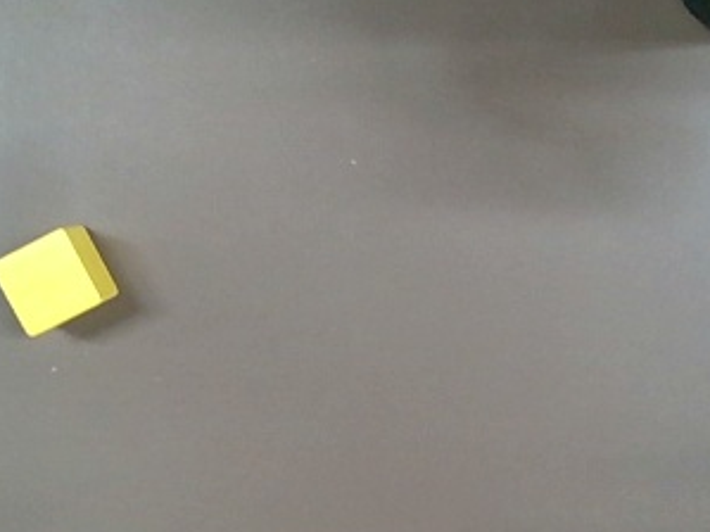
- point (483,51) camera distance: 0.578 m
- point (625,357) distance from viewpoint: 0.592 m
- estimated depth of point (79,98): 0.574 m
